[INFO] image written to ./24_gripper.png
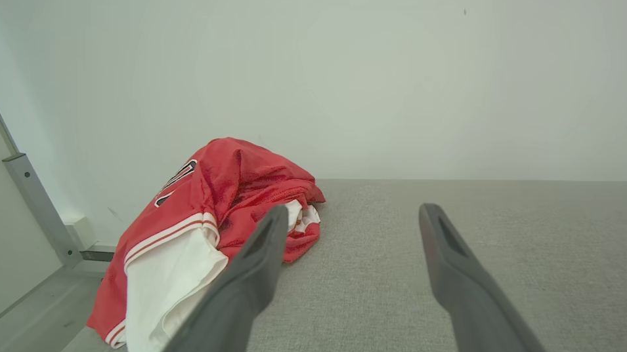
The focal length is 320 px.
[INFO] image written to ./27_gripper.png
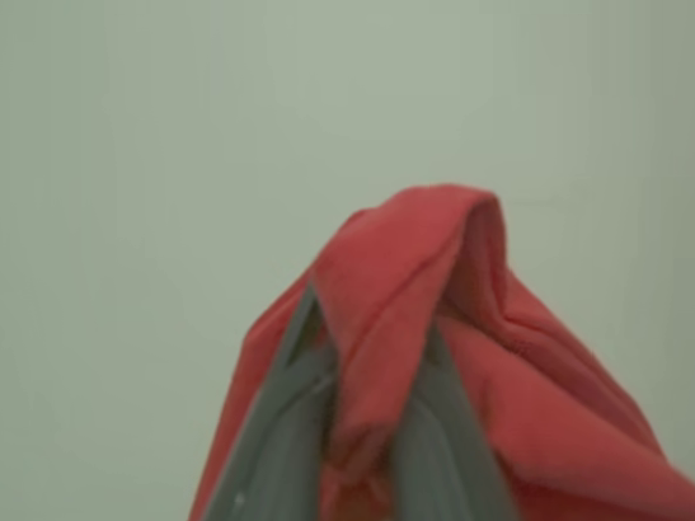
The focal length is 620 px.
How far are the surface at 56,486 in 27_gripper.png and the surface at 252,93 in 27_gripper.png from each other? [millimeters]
roughly 310 millimeters
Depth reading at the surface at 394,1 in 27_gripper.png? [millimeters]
The surface at 394,1 in 27_gripper.png sits about 531 millimeters away.
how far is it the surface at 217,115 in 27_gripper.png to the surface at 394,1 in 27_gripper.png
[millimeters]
That's roughly 192 millimeters.
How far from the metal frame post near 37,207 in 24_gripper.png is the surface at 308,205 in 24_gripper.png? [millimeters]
Somewhere around 838 millimeters.
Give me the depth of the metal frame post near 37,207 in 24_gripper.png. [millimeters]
Depth: 871 millimeters.
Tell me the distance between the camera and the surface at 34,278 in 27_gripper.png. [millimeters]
I'd estimate 407 millimeters.
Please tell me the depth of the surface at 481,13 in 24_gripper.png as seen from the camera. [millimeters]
Maybe 542 millimeters.
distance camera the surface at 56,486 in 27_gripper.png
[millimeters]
Depth: 406 millimeters.
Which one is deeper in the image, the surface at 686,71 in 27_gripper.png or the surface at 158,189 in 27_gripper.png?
I think the surface at 686,71 in 27_gripper.png.
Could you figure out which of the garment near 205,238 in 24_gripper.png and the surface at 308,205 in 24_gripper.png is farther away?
The surface at 308,205 in 24_gripper.png is further away.
